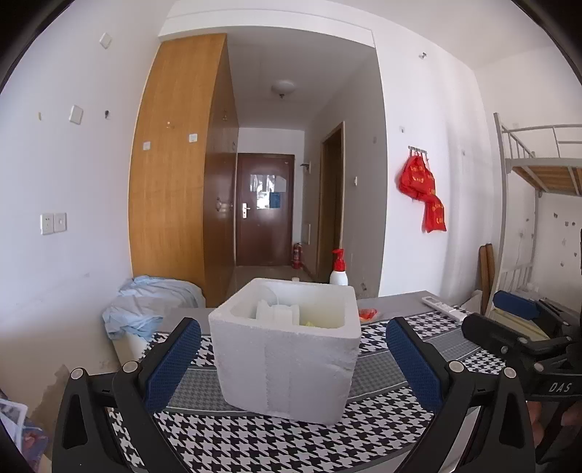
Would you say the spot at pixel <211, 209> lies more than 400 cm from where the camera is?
No.
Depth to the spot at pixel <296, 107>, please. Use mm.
2792 mm from the camera.
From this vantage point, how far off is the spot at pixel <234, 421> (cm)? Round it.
The depth is 25 cm.
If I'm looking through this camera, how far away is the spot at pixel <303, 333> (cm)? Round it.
Depth: 23 cm.
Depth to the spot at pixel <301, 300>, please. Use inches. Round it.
Roughly 15 in from the viewpoint.
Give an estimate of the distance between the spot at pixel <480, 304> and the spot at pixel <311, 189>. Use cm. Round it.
I'd say 286 cm.
